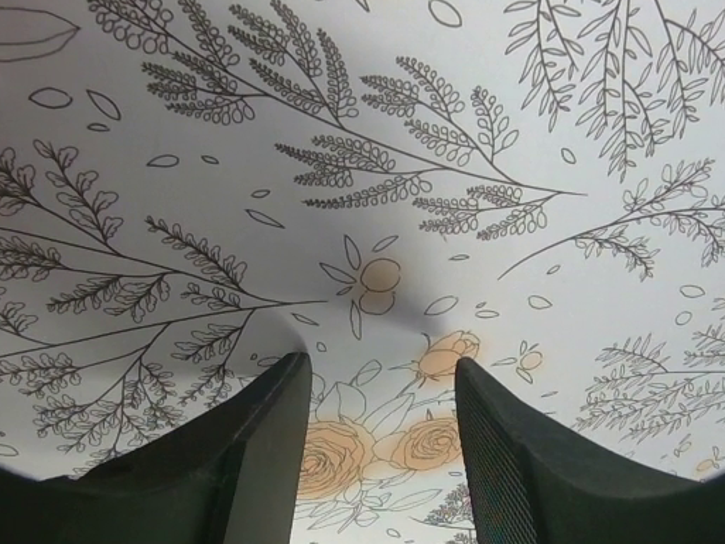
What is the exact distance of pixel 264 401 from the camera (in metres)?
0.10

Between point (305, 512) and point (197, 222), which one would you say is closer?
point (197, 222)

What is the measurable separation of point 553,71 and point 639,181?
0.142ft

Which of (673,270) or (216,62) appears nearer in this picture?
(216,62)

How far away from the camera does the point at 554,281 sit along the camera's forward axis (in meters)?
0.16

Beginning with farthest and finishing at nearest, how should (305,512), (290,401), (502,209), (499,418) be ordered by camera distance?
(305,512) → (502,209) → (290,401) → (499,418)

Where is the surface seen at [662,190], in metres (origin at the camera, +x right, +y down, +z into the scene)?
(0.081, -0.022, 0.147)

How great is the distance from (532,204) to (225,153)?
0.247 feet

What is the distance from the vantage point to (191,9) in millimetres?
100

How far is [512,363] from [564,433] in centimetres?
8.4

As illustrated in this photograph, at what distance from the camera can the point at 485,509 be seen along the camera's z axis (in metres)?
0.10

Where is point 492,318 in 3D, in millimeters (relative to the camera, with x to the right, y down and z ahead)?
(38, 13, 158)

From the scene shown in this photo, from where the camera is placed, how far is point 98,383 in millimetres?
139

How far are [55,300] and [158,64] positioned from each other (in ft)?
0.19

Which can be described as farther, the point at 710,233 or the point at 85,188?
the point at 710,233

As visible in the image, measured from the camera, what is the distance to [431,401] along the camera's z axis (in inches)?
6.78

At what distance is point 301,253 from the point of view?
132 millimetres

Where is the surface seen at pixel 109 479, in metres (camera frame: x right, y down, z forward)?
(-0.030, 0.025, 0.066)

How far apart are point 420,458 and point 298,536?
5.4cm

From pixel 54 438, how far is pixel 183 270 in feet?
0.20

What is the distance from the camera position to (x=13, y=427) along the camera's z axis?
140 mm

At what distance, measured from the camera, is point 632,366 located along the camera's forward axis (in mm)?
187

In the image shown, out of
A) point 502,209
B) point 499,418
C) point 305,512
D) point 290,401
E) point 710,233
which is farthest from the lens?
point 305,512
